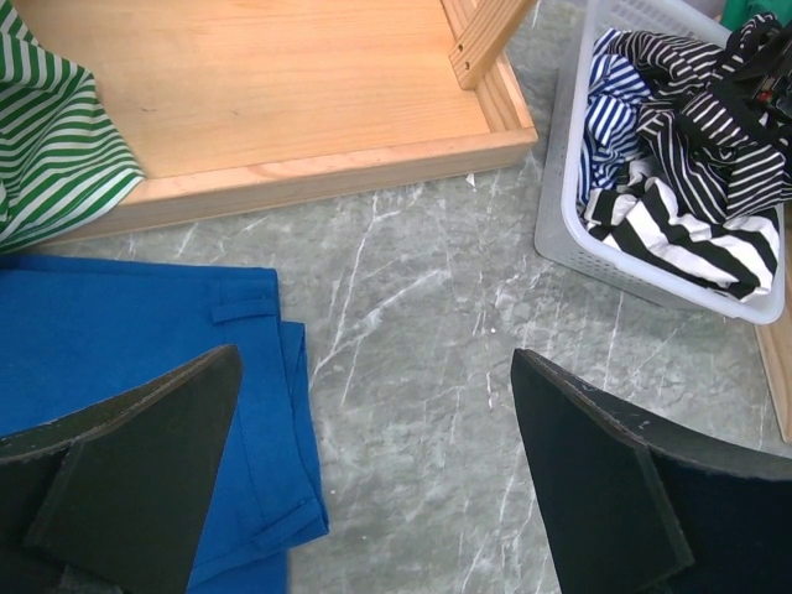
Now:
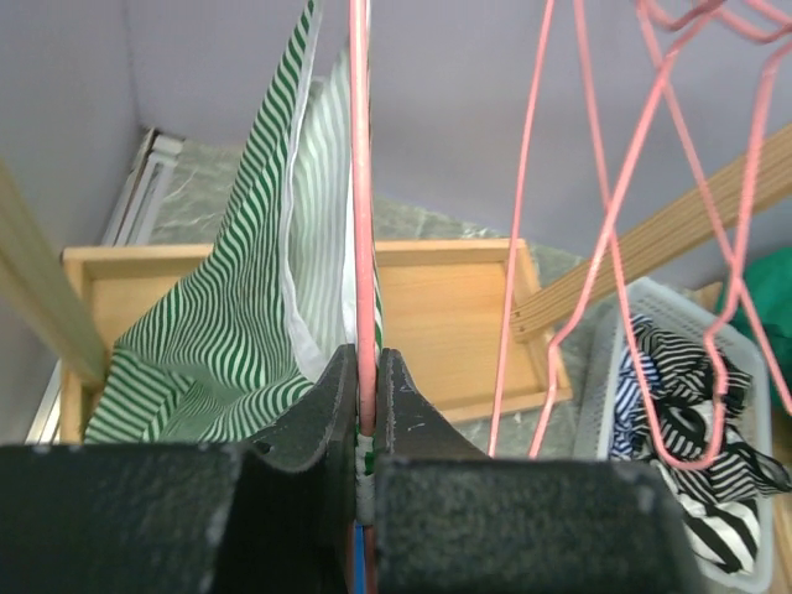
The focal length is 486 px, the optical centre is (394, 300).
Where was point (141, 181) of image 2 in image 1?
out of view
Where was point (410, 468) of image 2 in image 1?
on the gripper
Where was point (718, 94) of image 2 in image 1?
out of view
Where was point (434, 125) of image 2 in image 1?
out of view
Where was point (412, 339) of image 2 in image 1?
[319, 82]
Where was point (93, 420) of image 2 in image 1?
out of view
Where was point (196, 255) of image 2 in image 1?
out of view
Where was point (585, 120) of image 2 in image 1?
out of view
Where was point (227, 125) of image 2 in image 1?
out of view
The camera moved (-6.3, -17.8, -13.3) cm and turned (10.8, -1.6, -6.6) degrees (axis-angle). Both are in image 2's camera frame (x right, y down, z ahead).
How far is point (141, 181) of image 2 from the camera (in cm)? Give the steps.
Match in image 1: out of view, so can't triangulate
Depth ≈ 61.1 cm
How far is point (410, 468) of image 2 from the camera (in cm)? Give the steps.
Match in image 1: it moves with the camera, so can't triangulate
Depth ≈ 3.3 cm
